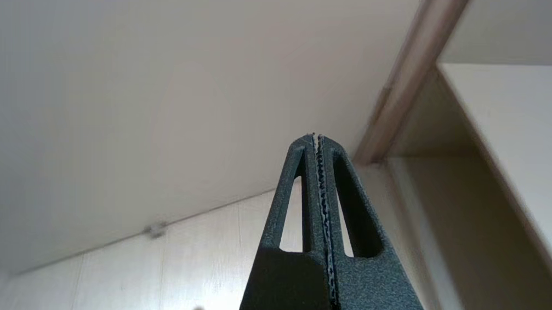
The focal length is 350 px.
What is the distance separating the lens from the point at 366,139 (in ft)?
3.254

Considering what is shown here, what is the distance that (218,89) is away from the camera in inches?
25.06

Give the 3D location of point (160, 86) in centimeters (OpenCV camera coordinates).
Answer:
(-18.8, -11.2, 58.4)

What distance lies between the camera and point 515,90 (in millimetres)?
725

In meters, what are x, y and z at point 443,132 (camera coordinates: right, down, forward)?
(0.472, -0.064, 0.981)

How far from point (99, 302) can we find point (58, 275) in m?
0.122

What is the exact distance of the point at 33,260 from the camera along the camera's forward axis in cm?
79.2

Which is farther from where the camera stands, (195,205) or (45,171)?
(195,205)

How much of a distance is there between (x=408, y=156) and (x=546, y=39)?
17.73 inches

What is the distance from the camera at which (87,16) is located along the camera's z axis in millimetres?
459

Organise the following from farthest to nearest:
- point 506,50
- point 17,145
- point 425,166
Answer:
point 425,166, point 506,50, point 17,145

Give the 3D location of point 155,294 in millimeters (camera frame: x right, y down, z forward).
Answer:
(-273, 320, 799)

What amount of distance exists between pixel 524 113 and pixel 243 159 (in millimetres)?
591

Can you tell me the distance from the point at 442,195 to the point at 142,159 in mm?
802

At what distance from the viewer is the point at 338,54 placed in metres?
0.684

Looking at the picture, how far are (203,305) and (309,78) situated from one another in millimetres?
551

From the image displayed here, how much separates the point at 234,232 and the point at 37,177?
17.53 inches

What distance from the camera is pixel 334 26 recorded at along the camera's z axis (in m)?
0.622

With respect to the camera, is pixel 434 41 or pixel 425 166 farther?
pixel 425 166

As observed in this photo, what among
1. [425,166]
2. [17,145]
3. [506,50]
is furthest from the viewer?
[425,166]

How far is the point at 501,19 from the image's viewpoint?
0.681m

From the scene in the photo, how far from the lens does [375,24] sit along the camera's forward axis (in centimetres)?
65.7

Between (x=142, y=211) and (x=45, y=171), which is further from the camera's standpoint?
(x=142, y=211)
